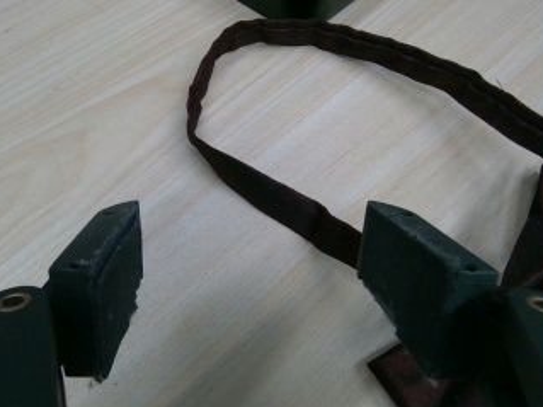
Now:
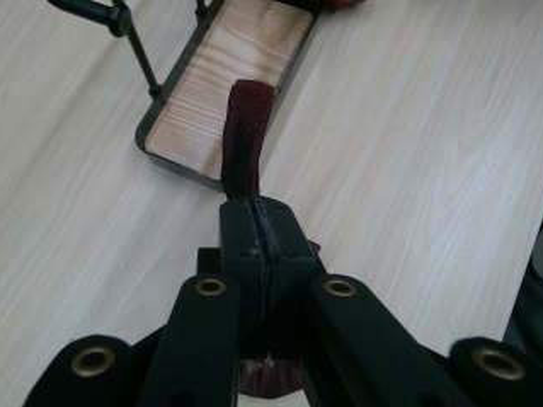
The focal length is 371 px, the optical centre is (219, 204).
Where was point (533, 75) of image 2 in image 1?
out of view
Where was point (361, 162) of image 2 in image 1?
[530, 50]
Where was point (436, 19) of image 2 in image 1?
out of view
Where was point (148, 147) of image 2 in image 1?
out of view
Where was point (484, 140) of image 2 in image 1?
out of view
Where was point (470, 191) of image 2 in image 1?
out of view
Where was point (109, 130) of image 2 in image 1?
out of view
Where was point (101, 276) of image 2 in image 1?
[48, 78]
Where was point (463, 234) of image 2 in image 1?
out of view
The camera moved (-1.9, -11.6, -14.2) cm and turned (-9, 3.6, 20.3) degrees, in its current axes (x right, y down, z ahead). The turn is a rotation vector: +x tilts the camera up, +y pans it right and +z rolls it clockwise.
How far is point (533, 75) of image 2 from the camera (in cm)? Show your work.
In image 1: out of view, so can't triangulate
Depth by eye: about 31.7 cm
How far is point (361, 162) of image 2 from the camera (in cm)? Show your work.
In image 1: (530, 50)
Lens distortion: small
Without the rotation = (530, 50) rotated by (9, -3.6, -20.3) degrees = (437, -118)
Parallax in y = -118 - 162 = -280 px
Pixels from centre = -118 - 204 = -322 px
Depth = (focal length * move down - pixels from centre * move ahead) / parallax = (371 * (-11.6) - (-322) * (-14.2)) / (-280) = (-4303.6 - 4572.4) / (-280) = -8876 / (-280) = 31.7 cm
